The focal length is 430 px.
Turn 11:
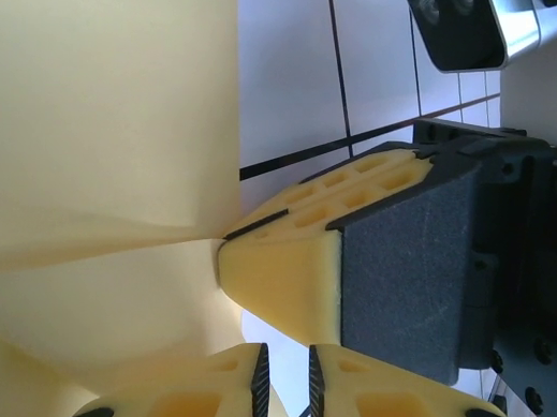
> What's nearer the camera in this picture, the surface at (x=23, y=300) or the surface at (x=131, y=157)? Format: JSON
{"result": "surface at (x=23, y=300)"}
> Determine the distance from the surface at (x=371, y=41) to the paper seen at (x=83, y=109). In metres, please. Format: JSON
{"result_m": 0.164}
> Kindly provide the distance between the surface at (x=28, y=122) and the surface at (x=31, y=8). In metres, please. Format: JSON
{"result_m": 0.024}
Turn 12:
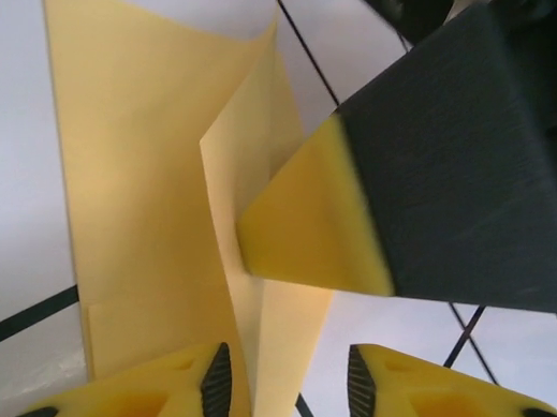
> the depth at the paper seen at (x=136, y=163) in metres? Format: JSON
{"result_m": 0.126}
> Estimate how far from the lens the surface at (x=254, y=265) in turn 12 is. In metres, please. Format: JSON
{"result_m": 0.100}
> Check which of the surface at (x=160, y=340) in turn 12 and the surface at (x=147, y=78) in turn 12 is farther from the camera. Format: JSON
{"result": "surface at (x=147, y=78) in turn 12"}
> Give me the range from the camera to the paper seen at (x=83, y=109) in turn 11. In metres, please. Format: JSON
{"result_m": 0.098}
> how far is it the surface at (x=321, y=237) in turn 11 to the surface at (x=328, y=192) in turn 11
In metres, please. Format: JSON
{"result_m": 0.032}
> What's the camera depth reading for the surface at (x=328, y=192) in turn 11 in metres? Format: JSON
{"result_m": 0.126}
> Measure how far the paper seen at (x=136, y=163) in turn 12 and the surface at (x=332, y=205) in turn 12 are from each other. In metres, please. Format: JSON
{"result_m": 0.070}
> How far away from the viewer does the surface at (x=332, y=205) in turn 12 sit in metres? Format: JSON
{"result_m": 0.080}
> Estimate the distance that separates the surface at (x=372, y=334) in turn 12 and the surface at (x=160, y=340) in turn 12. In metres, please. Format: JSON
{"result_m": 0.083}
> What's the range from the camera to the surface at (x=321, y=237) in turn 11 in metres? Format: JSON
{"result_m": 0.097}
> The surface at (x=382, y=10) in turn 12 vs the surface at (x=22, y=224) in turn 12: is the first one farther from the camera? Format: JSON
{"result": true}
